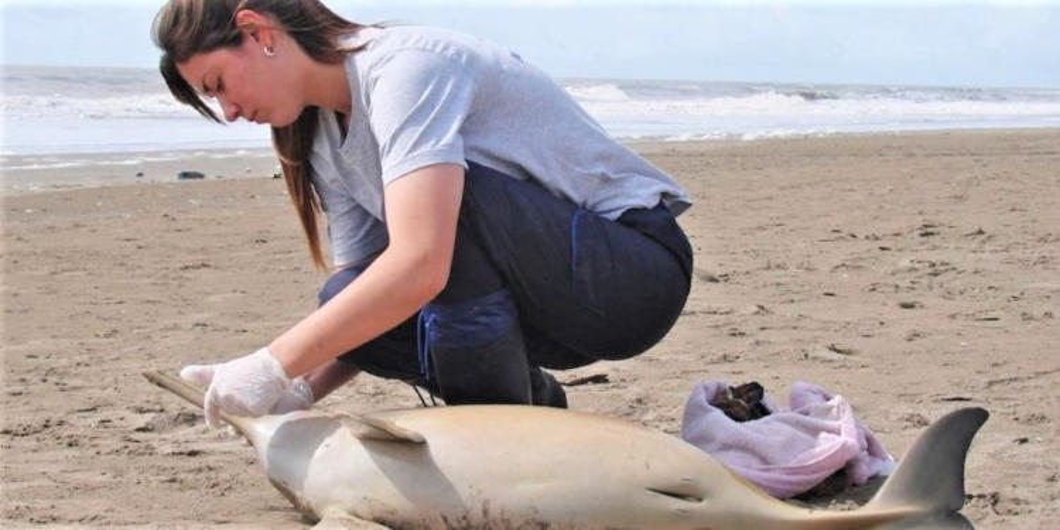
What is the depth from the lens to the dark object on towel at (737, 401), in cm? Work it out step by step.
Opposite edges: (711, 403), (765, 404)
Physical size across the line of sight ≈ 13.0 cm
Apparent size = sqrt((765 - 711)^2 + (404 - 403)^2) = 54 px
Focal length ≈ 1470 px
Distance from the camera = focal length * physical size / apparent size = 1470 * 13.0 / 54 = 353.9 cm
